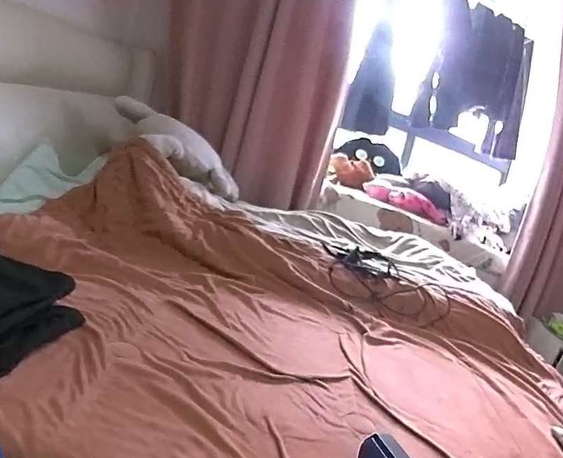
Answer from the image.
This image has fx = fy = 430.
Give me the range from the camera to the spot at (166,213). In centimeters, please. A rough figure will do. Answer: 112 cm
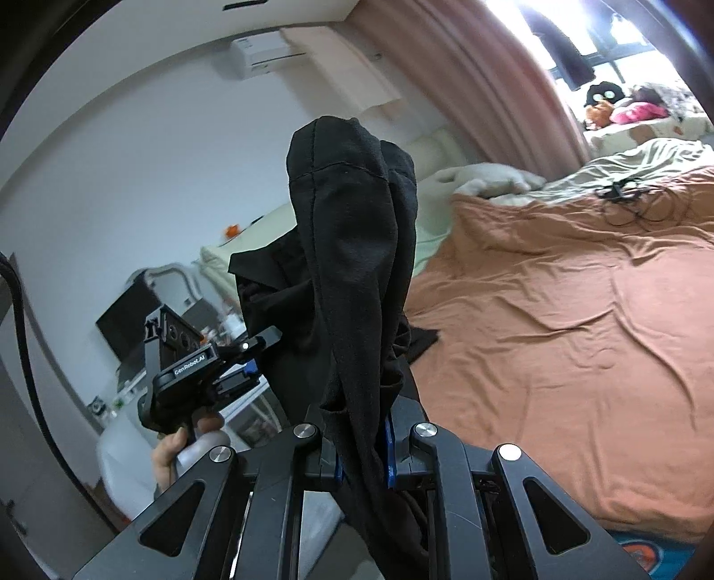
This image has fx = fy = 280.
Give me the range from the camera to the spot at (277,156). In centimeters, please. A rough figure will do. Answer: 123 cm
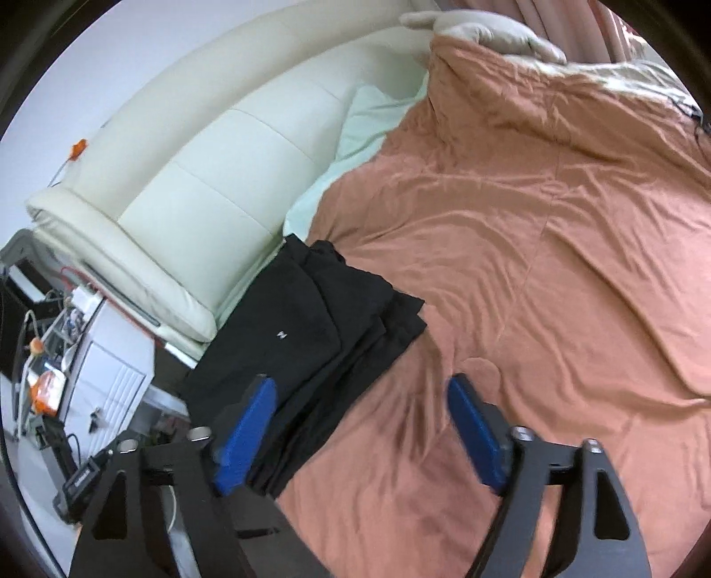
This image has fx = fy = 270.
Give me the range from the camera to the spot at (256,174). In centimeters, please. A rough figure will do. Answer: 59 cm
